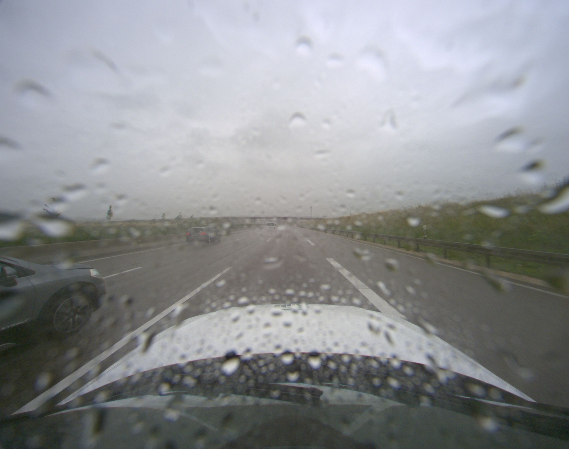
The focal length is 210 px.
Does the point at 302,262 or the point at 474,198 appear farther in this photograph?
the point at 474,198

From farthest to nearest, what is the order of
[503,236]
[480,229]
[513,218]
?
1. [480,229]
2. [513,218]
3. [503,236]

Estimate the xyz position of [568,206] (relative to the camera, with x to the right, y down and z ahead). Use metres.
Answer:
(12.81, -0.76, 9.75)

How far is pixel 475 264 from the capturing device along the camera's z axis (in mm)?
7726

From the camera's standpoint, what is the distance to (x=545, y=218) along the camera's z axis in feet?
32.8

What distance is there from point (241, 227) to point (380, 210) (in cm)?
3009

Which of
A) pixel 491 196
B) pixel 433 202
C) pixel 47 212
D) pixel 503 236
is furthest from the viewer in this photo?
pixel 47 212

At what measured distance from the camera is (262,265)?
311 inches

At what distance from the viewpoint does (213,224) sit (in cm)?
3090

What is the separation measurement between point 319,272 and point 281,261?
2.58 m

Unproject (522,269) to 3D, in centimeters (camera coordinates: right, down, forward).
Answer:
(735, 142, 670)

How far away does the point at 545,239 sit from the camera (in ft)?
29.5

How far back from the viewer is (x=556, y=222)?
9.20m

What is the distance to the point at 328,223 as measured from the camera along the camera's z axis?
6025 cm

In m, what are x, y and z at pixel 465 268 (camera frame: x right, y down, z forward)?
(5.74, 1.45, 6.90)

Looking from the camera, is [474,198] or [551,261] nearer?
[551,261]

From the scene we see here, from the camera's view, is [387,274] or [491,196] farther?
[491,196]

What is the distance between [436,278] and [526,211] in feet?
33.2

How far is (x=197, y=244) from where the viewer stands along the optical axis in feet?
53.2

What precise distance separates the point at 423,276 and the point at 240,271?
537 cm

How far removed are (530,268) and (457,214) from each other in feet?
31.8

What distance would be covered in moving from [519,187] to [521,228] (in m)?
4.11

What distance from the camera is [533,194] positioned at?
1211 cm
